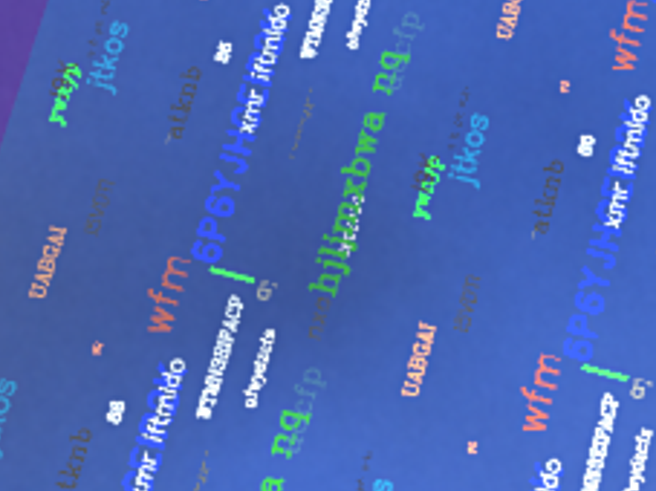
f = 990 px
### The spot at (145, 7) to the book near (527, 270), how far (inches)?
roughly 3.4in

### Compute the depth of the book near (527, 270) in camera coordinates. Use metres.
roughly 0.176m

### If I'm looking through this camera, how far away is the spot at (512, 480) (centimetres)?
roughly 16.7cm

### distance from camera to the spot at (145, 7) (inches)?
roughly 7.6in

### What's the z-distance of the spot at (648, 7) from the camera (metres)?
roughly 0.186m

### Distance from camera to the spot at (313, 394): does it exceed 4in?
yes

